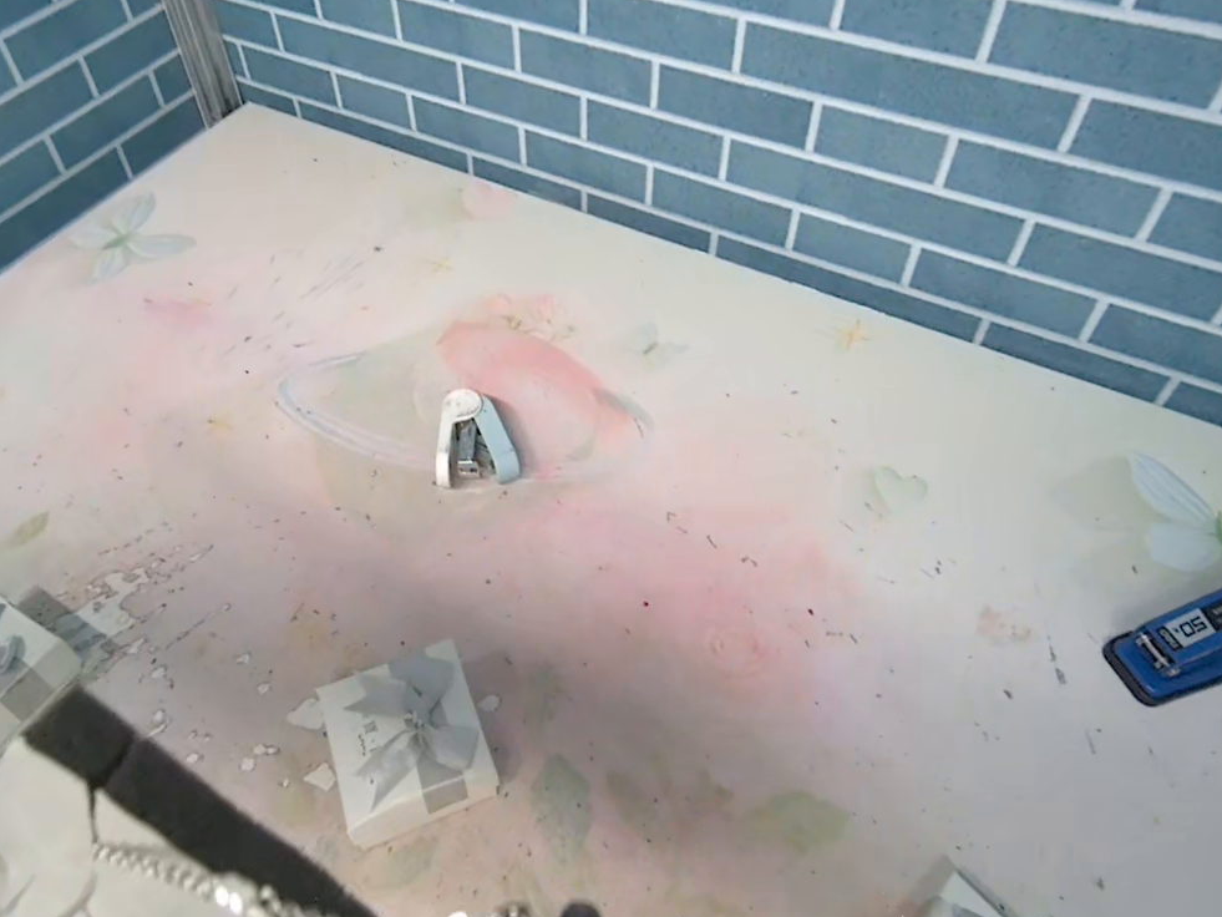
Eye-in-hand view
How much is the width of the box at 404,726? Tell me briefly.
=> Roughly 7cm.
